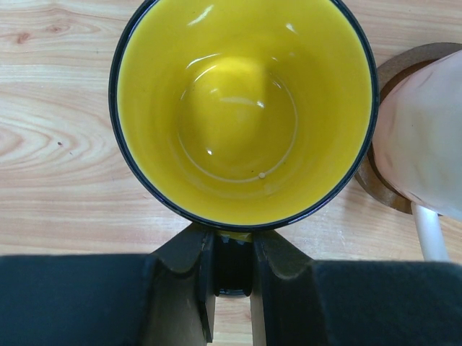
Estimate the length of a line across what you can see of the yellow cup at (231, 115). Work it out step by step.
True size ≈ 8.8 cm
Edge pixels: (111, 115), (375, 115)
Size in the image = 375 − 111 = 264 px
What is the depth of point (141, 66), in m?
0.100
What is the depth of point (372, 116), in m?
0.094
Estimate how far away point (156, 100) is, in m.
0.116
